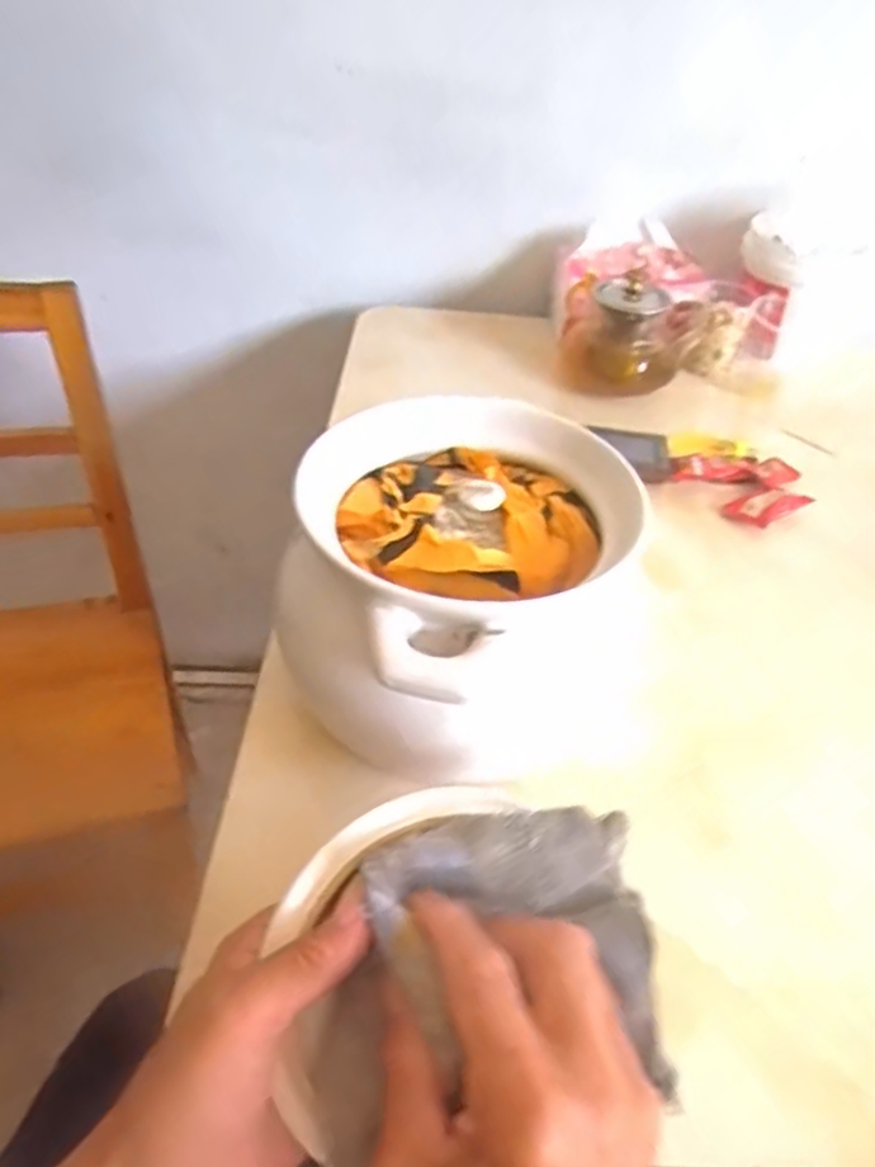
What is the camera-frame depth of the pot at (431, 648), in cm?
43.7
